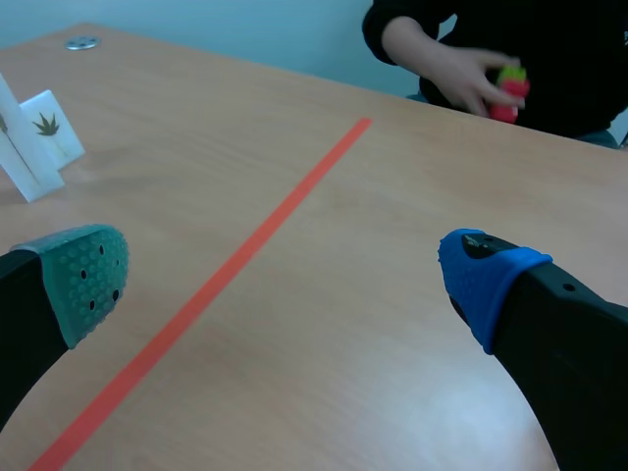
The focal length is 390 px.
Prompt: How far does the camera sit from pixel column 151, row 376? In centimetres, please.
Response: 32.4cm

Prompt: How far apart, point to point, are pixel column 314, row 37 and pixel column 151, row 376? In centimetres, please.
Response: 99.1cm

Prompt: Distance from pixel column 585, row 340 to pixel column 465, row 365? In centimetres, please.
Response: 29.4cm

Prompt: Between pixel column 314, row 37 and pixel column 585, row 340, which is further from where the shot was taken?
Response: Pixel column 314, row 37

Prompt: Pixel column 607, row 420 from pixel column 214, row 148, distance? In centimetres, please.
Response: 55.4cm

